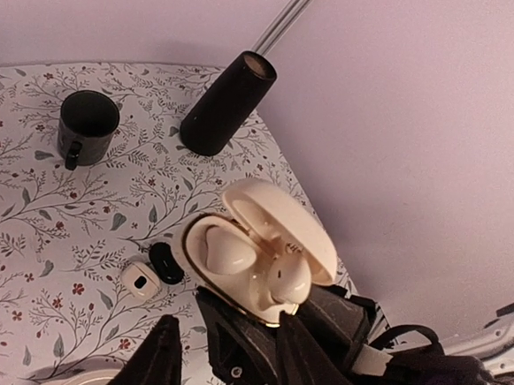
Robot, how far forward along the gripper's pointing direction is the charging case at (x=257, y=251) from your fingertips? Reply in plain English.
I'd say 0.019 m.

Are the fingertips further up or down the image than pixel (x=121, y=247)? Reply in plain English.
The fingertips are further down in the image.

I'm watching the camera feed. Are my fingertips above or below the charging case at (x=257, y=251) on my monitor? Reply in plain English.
The fingertips appear below the charging case at (x=257, y=251) in the photo.

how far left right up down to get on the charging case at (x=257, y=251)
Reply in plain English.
0.010 m to the right and 0.019 m up should do it.

